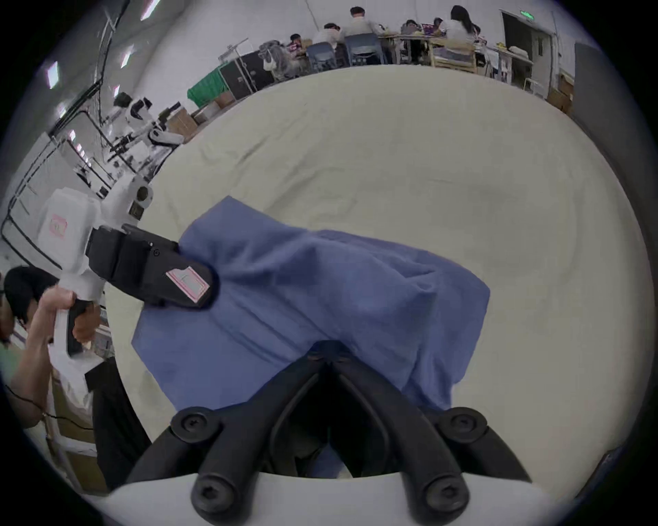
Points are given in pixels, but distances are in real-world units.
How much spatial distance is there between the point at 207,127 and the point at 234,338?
1.247 metres

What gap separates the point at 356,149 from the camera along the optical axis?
23.8cm

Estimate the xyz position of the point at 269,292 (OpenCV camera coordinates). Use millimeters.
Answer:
(-46, 22, 147)

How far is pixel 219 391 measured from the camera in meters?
0.135

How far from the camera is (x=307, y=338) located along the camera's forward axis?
0.127 m

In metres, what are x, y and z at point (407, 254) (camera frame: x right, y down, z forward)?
(0.062, -0.007, 0.147)

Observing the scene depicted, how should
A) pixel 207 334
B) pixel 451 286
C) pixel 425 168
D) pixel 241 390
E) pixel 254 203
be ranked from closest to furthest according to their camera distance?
pixel 451 286
pixel 241 390
pixel 207 334
pixel 425 168
pixel 254 203

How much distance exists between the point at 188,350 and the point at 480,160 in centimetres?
41.5

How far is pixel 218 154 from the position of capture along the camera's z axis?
0.408 meters

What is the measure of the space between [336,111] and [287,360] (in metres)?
0.450

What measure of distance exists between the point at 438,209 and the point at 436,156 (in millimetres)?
94

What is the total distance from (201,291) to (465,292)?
0.776 feet

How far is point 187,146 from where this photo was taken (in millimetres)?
710

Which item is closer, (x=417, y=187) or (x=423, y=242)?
(x=423, y=242)

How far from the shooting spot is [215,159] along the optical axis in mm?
393

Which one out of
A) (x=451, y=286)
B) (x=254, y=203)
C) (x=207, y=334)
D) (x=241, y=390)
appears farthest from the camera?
(x=254, y=203)

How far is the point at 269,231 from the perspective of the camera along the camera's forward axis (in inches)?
7.37

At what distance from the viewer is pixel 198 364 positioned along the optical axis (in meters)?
0.152

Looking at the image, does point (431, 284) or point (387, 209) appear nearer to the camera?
point (431, 284)

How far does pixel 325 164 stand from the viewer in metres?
0.237

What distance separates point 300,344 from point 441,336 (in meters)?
0.098

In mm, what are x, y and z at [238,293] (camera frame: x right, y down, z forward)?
(-86, 29, 172)

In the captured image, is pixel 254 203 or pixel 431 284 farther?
pixel 254 203
